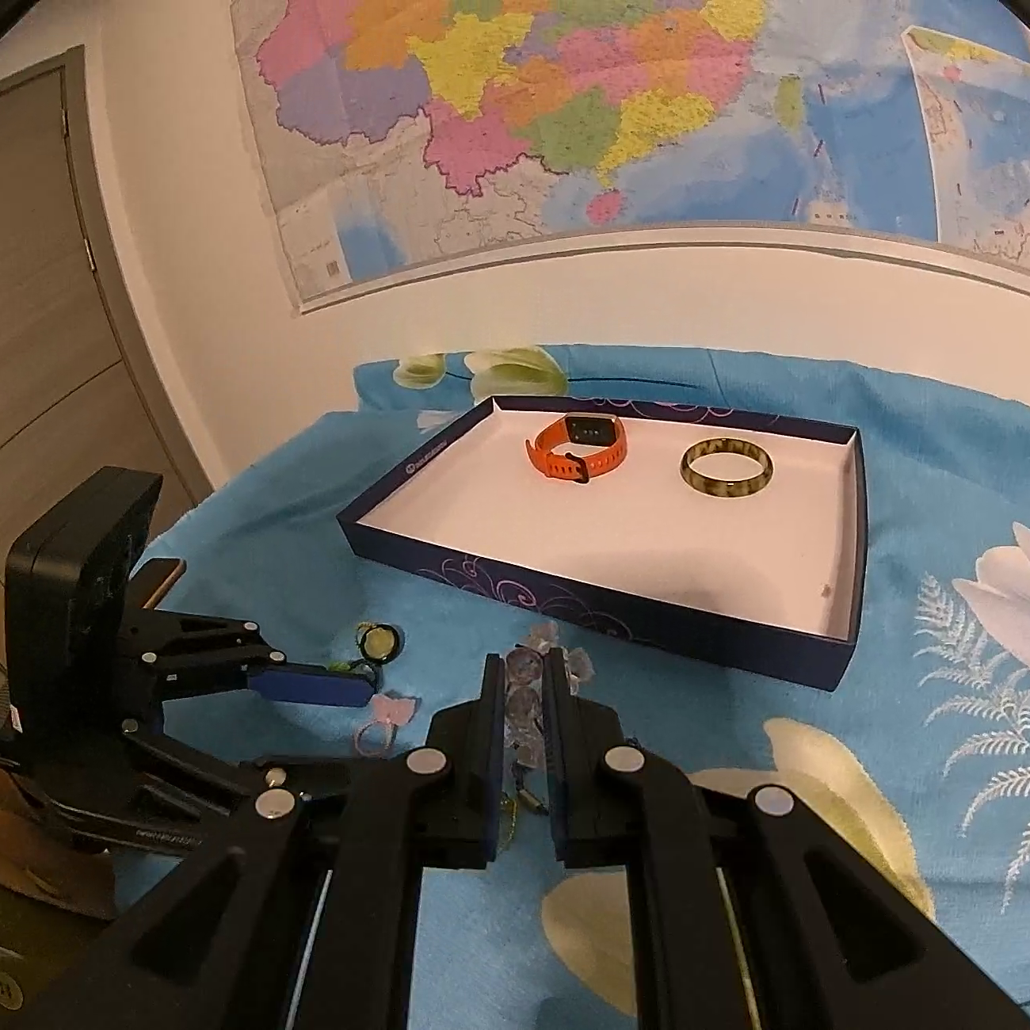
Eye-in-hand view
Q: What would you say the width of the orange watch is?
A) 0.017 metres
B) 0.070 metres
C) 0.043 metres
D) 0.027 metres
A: B) 0.070 metres
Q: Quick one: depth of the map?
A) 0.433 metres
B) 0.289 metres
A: B) 0.289 metres
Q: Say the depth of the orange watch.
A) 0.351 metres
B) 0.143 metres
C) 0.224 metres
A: A) 0.351 metres
